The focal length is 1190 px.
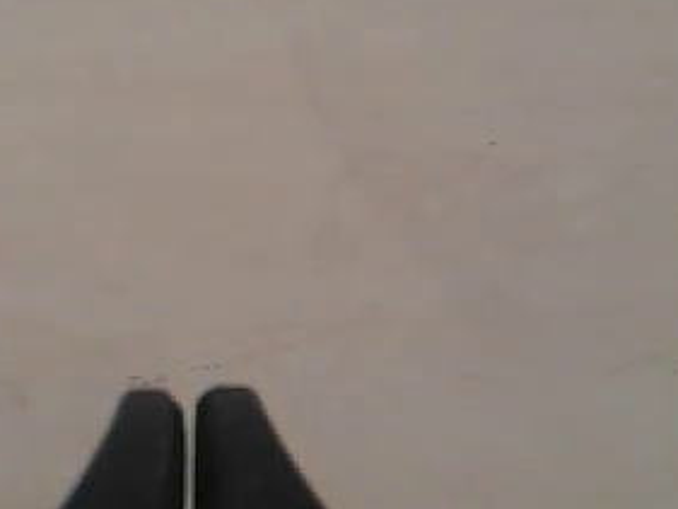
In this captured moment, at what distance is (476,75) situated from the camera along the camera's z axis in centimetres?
46.0

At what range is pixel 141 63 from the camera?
1.447ft

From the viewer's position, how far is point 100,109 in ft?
1.361

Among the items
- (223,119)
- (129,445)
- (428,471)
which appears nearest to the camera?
(129,445)

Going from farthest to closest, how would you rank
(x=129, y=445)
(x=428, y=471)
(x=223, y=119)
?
1. (x=223, y=119)
2. (x=428, y=471)
3. (x=129, y=445)

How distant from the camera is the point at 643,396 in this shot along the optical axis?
0.339 meters

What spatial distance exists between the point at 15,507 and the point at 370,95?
0.217 metres

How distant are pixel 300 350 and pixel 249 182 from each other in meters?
0.078

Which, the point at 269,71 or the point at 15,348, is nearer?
the point at 15,348

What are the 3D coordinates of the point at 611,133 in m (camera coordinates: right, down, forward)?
(0.097, -0.044, 0.438)

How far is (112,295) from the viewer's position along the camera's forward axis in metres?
0.343

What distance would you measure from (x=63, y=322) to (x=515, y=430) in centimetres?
12.6

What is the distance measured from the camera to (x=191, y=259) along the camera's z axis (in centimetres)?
36.0

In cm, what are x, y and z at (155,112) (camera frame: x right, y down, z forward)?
(-6.5, -5.1, 41.8)

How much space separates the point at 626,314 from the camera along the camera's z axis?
0.364 metres

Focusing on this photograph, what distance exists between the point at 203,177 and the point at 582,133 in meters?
0.140

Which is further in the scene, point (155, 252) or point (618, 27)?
point (618, 27)

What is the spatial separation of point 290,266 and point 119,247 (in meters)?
0.053

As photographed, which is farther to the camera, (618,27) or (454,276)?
(618,27)

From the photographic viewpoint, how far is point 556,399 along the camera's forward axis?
1.096ft

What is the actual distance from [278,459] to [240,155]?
0.309m

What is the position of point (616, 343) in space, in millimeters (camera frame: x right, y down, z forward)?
(78, 25, 353)

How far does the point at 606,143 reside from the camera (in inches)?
17.03
